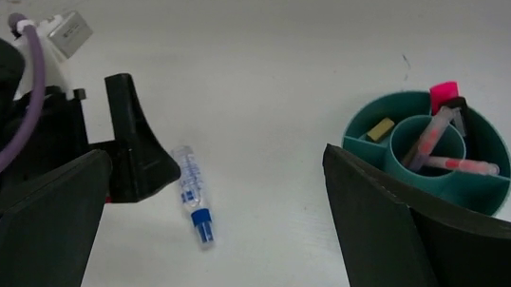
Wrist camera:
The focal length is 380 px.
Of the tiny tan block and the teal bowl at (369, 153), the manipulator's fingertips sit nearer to the teal bowl.
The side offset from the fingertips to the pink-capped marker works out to 21.2 cm right.
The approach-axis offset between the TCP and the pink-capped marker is 15.7 cm.
